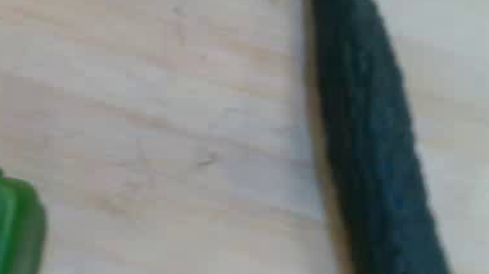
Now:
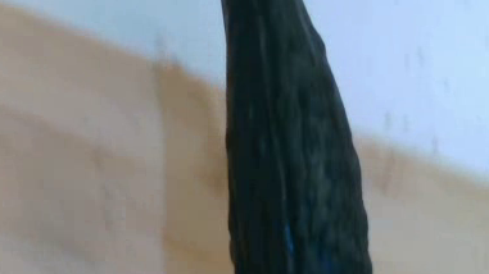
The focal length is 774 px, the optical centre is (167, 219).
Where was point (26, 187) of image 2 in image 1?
[107, 12]
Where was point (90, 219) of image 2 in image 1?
[164, 34]
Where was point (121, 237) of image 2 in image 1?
[191, 47]
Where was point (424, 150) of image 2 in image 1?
out of view
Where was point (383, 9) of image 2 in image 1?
out of view
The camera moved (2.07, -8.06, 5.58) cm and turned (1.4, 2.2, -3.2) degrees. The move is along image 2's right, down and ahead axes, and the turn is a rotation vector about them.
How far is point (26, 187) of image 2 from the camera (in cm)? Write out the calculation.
In image 1: (107, 12)
Lens distortion: small
Without the rotation = (107, 12) rotated by (-1.4, -2.2, 3.2) degrees = (89, 28)
Shift in y = 28 - 187 = -159 px
Pixels from centre = 28 - 219 = -191 px
Depth = (focal length * move down - pixels from centre * move ahead) / shift = (774 * (-8.06) - (-191) * 5.58) / (-159) = (-6238.44 - (-1065.78)) / (-159) = -5172.66 / (-159) = 32.5 cm
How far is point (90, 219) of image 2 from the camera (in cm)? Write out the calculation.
In image 1: (164, 34)
Lens distortion: small
Without the rotation = (164, 34) rotated by (-1.4, -2.2, 3.2) degrees = (144, 53)
Shift in y = 53 - 219 = -166 px
Pixels from centre = 53 - 219 = -166 px
Depth = (focal length * move down - pixels from centre * move ahead) / shift = (774 * (-8.06) - (-166) * 5.58) / (-166) = (-6238.44 - (-926.28)) / (-166) = -5312.16 / (-166) = 32.0 cm
